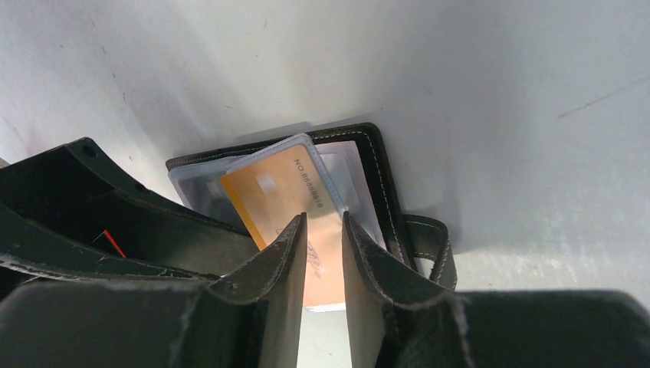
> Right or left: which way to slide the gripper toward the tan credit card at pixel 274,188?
Left.
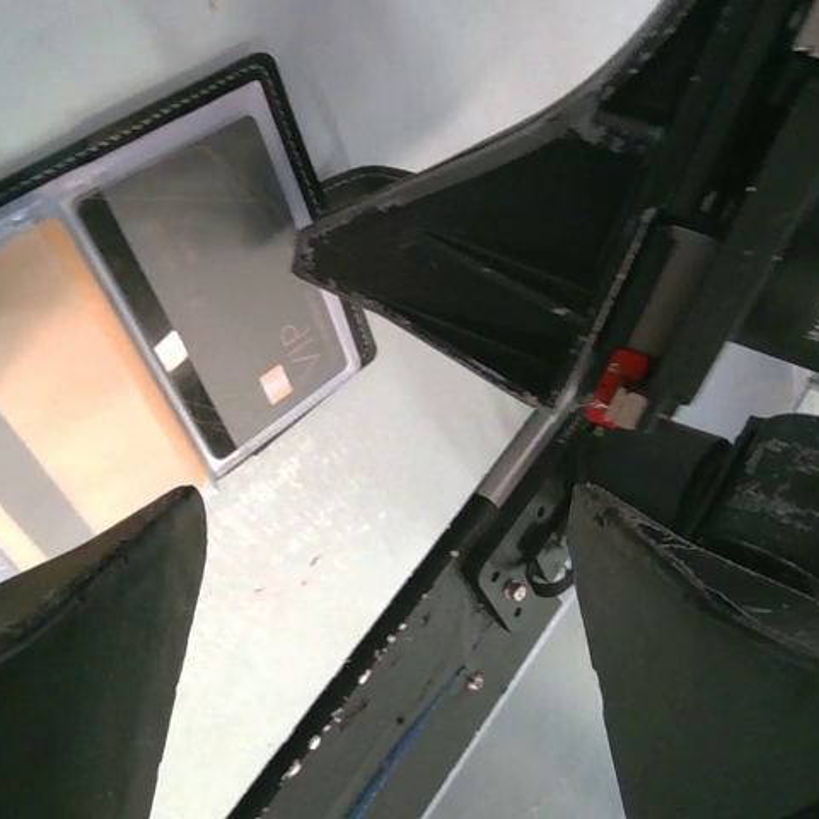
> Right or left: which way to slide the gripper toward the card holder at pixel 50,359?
Left.
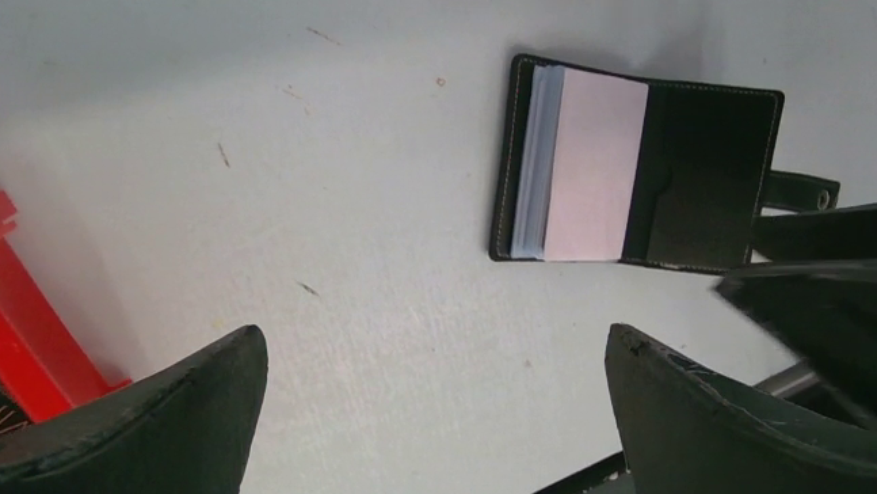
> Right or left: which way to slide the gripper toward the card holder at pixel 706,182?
Right.
